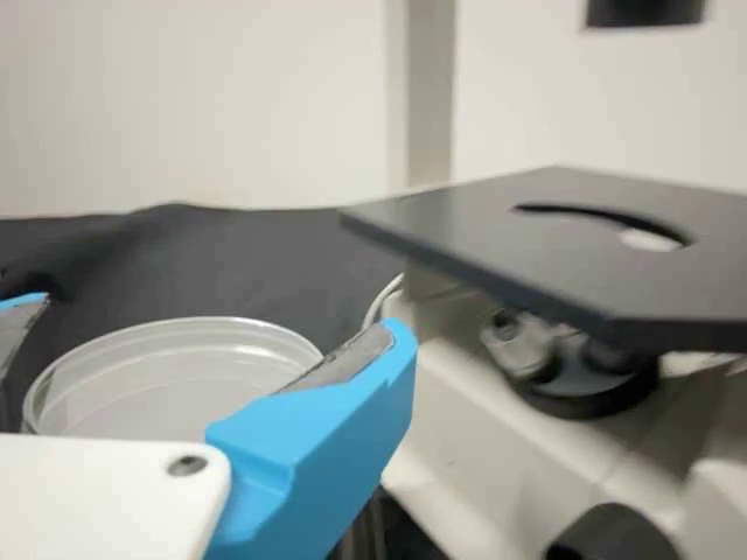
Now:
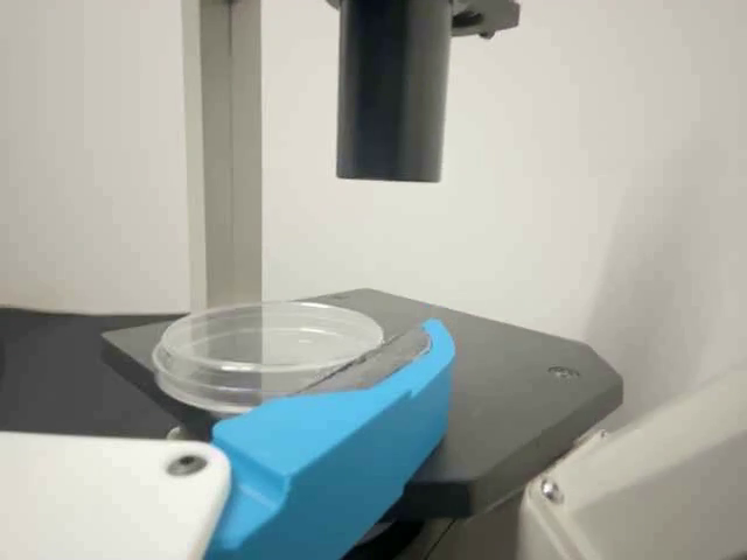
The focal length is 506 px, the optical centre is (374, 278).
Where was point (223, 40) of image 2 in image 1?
out of view
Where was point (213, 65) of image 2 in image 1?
[420, 15]
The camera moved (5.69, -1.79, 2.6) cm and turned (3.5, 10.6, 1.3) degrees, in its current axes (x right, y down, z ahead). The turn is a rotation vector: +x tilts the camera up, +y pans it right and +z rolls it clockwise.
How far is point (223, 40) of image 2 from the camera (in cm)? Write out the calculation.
In image 1: out of view, so can't triangulate
Estimated depth ≈ 28.7 cm
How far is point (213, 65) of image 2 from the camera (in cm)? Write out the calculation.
In image 1: (420, 15)
Lens distortion: small
With the camera's turn undone = (420, 15) rotated by (-3.5, -10.6, -1.3) degrees = (321, 53)
Parallax in x = 321 - 213 = 108 px
Pixels from centre = 321 - 374 = -53 px
Depth = (focal length · move right - pixels from centre · move ahead) / parallax = (506 · 5.69 - (-53) · 2.6) / 108 = (2879.14 - (-137.8)) / 108 = 3016.94 / 108 = 27.9 cm
